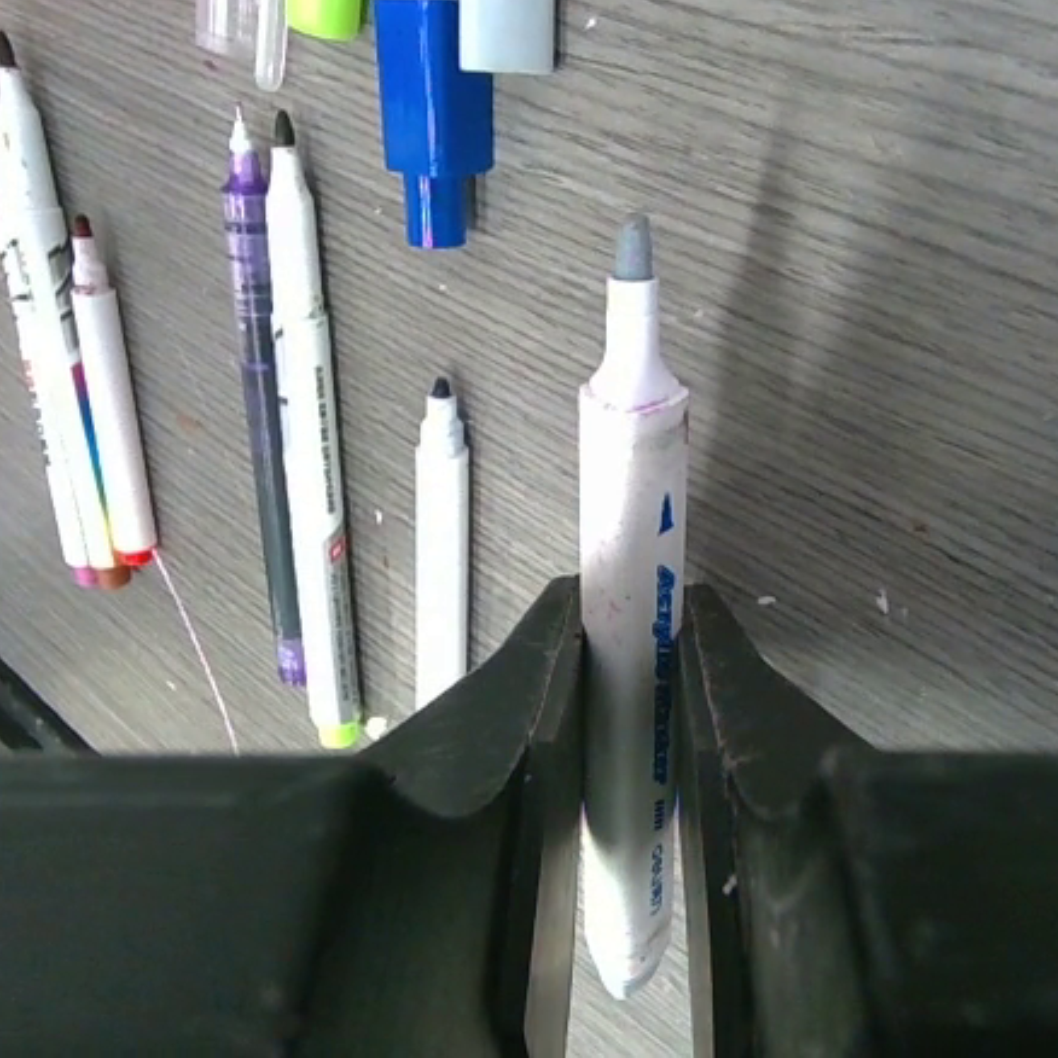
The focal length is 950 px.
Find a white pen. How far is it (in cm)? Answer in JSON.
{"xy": [636, 399], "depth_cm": 10.3}
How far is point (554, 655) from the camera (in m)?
0.107
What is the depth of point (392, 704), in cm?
21.0
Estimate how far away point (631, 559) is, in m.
0.109
